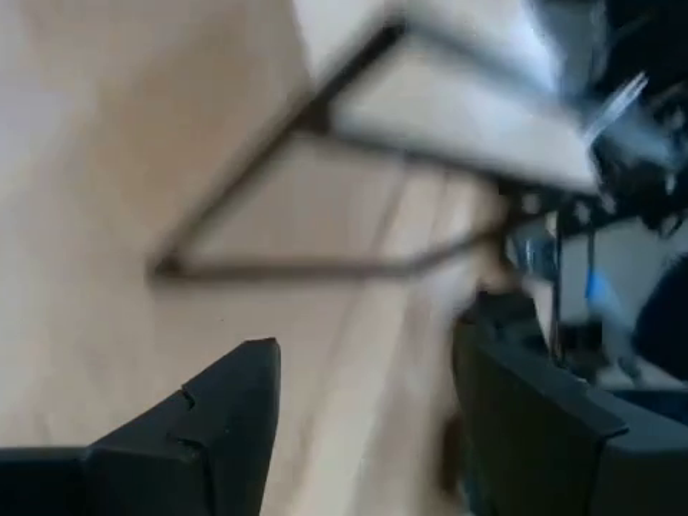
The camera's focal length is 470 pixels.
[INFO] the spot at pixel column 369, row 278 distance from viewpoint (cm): 34.2
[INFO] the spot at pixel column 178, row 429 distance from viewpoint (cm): 6.1
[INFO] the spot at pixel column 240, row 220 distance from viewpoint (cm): 28.3
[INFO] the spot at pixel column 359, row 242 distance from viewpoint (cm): 34.6
